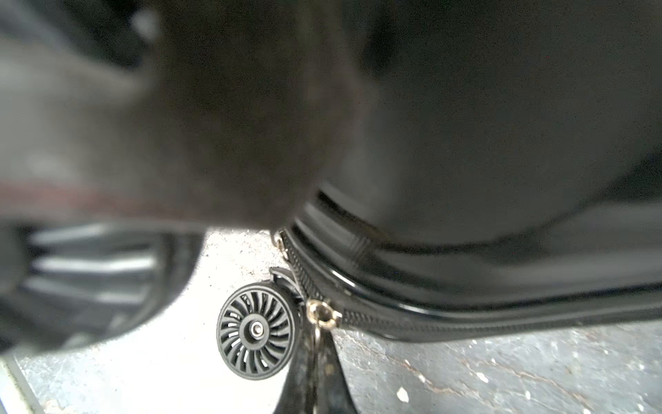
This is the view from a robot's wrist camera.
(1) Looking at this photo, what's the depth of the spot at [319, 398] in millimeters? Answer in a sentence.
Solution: That's 67 millimeters.
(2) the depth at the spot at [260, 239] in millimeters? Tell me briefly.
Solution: Estimated at 220 millimeters.
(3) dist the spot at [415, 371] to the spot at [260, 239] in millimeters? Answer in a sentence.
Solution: It's about 158 millimeters.
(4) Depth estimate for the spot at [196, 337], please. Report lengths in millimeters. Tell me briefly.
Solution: Approximately 184 millimeters.
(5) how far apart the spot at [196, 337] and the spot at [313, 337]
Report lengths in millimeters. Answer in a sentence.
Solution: That's roughly 141 millimeters.
